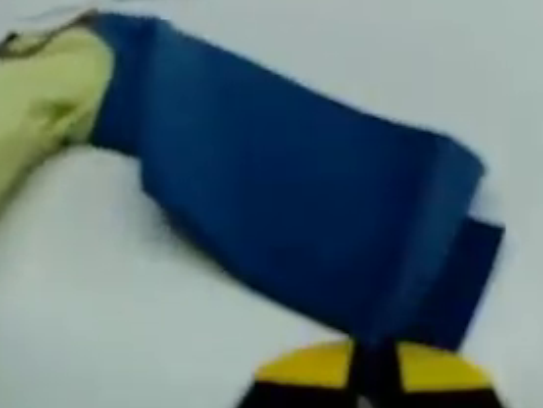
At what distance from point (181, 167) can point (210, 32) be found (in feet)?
0.568

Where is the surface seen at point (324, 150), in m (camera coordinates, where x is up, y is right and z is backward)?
(0.024, 0.024, -0.185)

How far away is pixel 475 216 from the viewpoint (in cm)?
16.0

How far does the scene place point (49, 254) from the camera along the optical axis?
0.598 feet

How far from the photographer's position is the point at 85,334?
0.502 feet

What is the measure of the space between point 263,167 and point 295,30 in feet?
0.513

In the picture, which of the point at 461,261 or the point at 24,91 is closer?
the point at 461,261

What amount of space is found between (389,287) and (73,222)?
0.504 feet

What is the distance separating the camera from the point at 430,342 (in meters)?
0.121

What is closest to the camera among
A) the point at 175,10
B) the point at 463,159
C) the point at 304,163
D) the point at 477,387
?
the point at 477,387

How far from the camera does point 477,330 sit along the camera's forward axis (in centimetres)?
12.9

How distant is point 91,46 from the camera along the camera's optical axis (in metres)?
0.301

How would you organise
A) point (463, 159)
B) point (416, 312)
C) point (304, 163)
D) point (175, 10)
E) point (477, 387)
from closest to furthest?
1. point (477, 387)
2. point (416, 312)
3. point (463, 159)
4. point (304, 163)
5. point (175, 10)

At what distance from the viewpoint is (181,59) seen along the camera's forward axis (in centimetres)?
23.4

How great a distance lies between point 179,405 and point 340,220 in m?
0.094

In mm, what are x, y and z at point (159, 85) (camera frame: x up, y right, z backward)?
(61, -62, -209)

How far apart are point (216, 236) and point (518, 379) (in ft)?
0.409

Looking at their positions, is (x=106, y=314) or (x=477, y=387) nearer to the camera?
(x=477, y=387)

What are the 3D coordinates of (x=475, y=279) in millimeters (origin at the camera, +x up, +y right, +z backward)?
(-29, 72, -134)

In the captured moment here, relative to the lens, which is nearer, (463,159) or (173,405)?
(173,405)

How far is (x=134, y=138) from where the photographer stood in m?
0.218

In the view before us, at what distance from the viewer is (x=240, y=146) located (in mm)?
194

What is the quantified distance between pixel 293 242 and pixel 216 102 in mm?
94
